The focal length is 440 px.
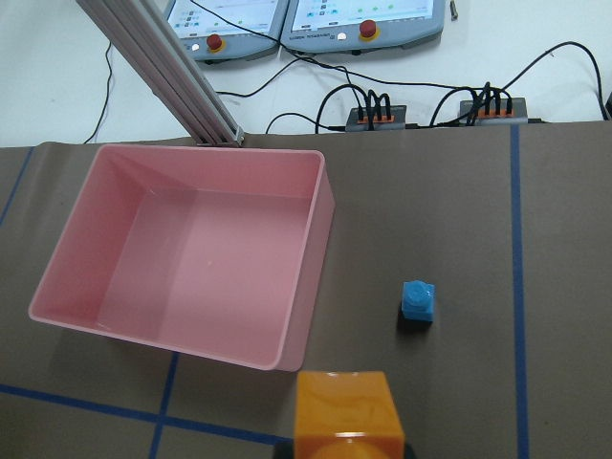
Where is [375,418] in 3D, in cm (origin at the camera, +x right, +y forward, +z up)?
(2.1, 13.3, -5.7)

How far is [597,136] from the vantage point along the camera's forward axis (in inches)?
20.45

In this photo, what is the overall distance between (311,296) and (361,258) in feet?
0.266

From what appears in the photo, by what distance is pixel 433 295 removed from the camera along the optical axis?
46.1cm

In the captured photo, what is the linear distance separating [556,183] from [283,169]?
31.9 centimetres

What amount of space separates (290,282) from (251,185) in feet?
0.478

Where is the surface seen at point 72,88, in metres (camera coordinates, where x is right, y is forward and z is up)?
(-0.542, 1.018, 0.322)

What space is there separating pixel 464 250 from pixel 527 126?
0.599 feet

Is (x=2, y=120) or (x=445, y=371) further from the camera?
(x=2, y=120)

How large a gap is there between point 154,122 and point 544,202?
72.0 centimetres

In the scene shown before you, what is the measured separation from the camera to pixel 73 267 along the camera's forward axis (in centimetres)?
56.5

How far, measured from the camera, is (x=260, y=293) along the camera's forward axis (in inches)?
21.80

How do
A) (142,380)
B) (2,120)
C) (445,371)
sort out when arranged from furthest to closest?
(2,120), (142,380), (445,371)

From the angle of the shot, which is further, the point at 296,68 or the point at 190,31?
the point at 190,31

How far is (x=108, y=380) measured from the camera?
1.857 feet

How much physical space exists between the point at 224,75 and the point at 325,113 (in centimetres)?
25.2

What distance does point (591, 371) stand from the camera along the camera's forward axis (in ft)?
1.400

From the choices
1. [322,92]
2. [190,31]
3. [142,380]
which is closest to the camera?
[142,380]

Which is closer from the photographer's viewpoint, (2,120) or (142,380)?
(142,380)

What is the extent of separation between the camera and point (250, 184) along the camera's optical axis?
594 mm

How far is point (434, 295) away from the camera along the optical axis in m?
0.498

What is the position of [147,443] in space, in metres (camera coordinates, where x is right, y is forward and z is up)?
(-0.187, 0.518, -0.253)

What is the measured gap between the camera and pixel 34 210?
73.4 centimetres
